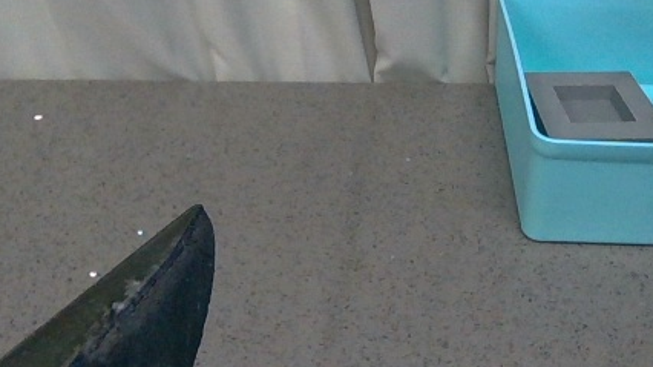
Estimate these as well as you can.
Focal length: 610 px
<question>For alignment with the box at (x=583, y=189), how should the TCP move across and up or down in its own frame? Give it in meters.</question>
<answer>right by 0.111, down by 0.187</answer>
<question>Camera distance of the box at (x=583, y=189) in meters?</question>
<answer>0.413</answer>
